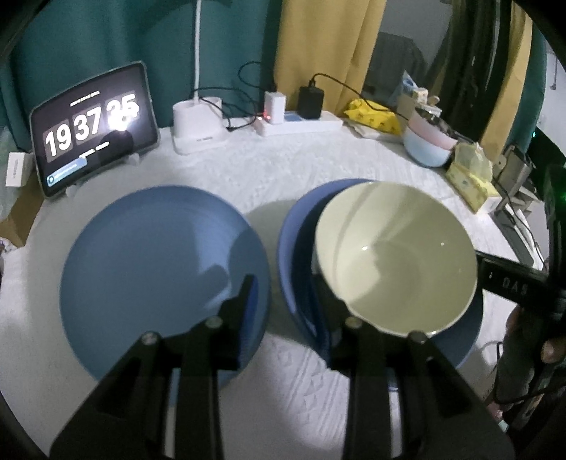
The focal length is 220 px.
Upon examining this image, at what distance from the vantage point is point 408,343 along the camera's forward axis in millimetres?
62

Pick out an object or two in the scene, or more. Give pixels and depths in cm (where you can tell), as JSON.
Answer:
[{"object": "power strip", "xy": [301, 124], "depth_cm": 39.5}, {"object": "tablet clock", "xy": [94, 127]}, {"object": "pale green bowl", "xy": [396, 255], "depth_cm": 15.9}, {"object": "flat blue plate", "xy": [152, 269], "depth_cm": 17.2}, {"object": "blue bowl", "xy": [294, 241], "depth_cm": 12.8}]

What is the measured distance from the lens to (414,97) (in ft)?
1.290

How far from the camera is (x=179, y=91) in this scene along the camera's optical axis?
0.319 meters

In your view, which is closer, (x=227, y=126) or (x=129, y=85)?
(x=129, y=85)

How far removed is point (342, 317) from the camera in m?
0.081

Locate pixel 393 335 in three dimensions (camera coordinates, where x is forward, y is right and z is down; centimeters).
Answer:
(7.1, 4.5, 4.3)

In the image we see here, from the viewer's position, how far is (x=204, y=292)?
0.172 meters

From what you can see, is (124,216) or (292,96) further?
(292,96)

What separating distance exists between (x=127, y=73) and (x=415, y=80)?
1399 mm

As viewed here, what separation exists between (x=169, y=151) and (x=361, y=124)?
0.411m

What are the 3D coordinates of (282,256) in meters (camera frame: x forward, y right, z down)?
(0.118, 0.001, 0.015)

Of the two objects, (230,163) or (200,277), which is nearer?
(200,277)

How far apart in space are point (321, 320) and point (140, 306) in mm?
157

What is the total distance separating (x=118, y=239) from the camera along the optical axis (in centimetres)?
17.2

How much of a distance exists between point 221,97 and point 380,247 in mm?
402

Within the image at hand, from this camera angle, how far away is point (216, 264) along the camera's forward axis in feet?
0.606

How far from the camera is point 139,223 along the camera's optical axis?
0.611 ft
